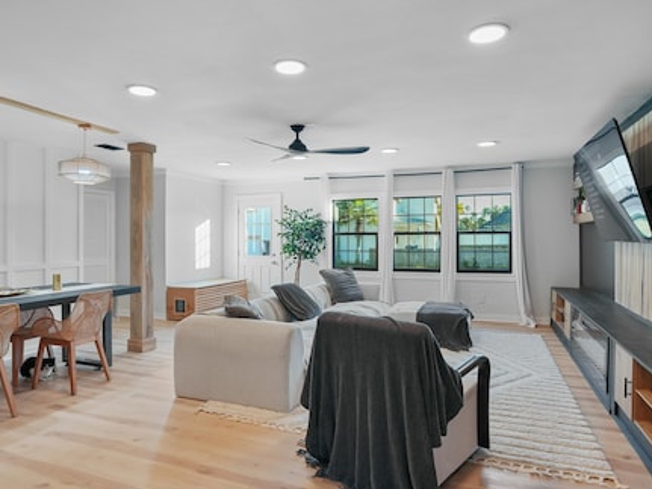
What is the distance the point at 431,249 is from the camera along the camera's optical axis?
7220mm

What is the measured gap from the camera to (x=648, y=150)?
364cm

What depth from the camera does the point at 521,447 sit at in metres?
2.88

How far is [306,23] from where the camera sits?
2.21m

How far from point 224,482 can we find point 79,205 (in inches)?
188

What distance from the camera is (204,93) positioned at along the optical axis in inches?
129

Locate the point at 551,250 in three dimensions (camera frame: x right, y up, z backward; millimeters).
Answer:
(3289, -78, -6607)

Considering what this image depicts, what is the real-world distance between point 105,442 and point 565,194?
6422 millimetres

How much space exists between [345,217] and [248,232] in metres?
1.95

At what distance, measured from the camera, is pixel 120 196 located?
23.6 ft

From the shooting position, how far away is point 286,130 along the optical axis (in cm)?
442

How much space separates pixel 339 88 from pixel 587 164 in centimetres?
238

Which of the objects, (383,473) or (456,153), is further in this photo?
(456,153)

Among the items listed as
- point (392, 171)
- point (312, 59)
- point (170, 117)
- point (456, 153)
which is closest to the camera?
point (312, 59)

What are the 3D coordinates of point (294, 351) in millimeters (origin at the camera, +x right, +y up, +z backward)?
(-246, -809, -3398)

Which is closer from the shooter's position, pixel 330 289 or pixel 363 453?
pixel 363 453

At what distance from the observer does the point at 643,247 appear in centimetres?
372

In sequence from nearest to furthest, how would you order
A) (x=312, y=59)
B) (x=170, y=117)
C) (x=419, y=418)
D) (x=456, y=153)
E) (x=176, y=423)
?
(x=419, y=418) → (x=312, y=59) → (x=176, y=423) → (x=170, y=117) → (x=456, y=153)

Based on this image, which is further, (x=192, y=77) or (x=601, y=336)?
(x=601, y=336)

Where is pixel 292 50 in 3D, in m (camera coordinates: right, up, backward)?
(-0.20, 1.13, -2.54)

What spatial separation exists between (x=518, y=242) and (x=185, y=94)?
5.18 m

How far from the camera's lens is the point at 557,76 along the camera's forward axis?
300 centimetres

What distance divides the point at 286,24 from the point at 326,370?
1848 mm
